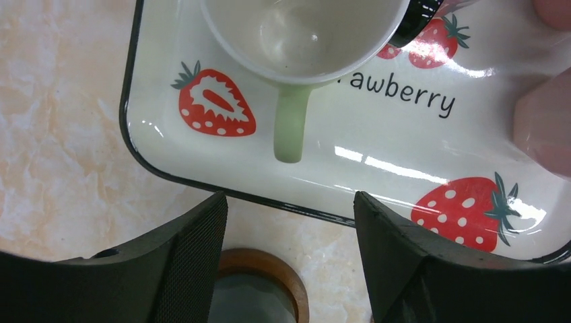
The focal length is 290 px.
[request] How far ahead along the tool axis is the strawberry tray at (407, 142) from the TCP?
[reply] About 0.069m.
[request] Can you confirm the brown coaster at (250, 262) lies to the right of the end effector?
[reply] No.
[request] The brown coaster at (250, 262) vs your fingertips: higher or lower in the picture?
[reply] Lower.
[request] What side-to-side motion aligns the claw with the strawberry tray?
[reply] Right by 0.088m.
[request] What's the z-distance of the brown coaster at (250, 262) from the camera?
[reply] About 0.229m.
